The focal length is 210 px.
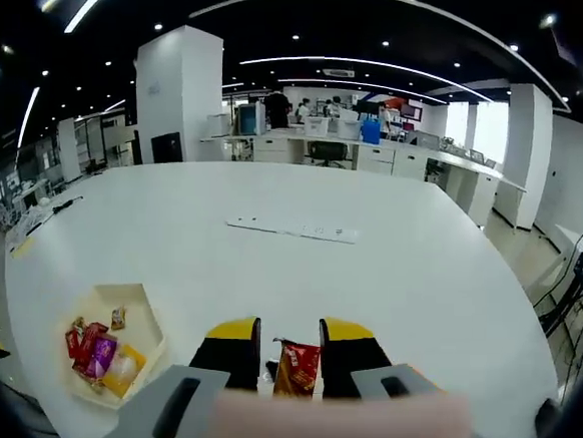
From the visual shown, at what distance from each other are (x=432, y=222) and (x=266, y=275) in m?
0.479

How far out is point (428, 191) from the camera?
0.738 m

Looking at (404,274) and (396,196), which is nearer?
(404,274)

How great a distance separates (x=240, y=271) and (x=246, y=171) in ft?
2.059

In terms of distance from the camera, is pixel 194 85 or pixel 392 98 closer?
pixel 194 85

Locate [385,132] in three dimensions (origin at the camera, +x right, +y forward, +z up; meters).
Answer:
(2.585, 5.121, 2.401)

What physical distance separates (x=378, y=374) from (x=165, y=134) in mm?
3017

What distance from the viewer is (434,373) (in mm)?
161

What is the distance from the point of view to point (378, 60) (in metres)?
3.631

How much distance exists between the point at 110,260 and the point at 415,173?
2488mm

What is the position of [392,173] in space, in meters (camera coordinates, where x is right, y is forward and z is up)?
(1.092, 2.087, 0.496)

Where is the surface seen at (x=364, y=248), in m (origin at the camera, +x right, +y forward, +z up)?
(0.145, 0.404, -0.057)

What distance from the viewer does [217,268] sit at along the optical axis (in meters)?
0.346

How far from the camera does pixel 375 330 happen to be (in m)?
0.237

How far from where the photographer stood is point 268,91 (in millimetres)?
6104

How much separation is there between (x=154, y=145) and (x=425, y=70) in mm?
5928

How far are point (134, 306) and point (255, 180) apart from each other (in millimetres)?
609

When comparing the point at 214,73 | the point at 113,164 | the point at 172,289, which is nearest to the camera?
the point at 172,289

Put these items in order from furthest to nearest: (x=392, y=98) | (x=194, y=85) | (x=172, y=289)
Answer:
(x=392, y=98) → (x=194, y=85) → (x=172, y=289)

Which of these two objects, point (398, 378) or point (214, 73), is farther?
point (214, 73)

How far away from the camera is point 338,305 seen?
0.919 ft

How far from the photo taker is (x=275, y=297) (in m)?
0.294

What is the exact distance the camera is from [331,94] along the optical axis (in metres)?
5.977
